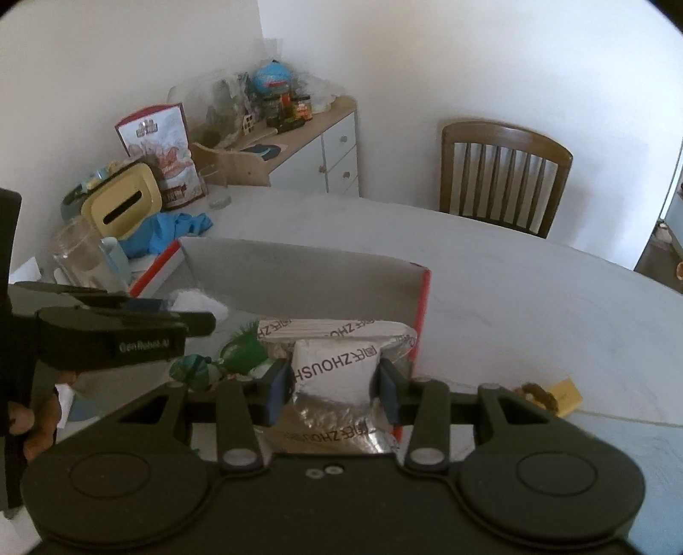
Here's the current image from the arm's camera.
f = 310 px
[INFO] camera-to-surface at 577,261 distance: 35.1 centimeters.
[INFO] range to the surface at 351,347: 12.9 centimeters.
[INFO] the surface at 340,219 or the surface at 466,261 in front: The surface at 466,261.
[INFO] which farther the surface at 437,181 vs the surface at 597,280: The surface at 437,181.
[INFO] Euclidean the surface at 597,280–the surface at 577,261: 4.2 centimeters.
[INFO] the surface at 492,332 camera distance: 30.0 centimeters.
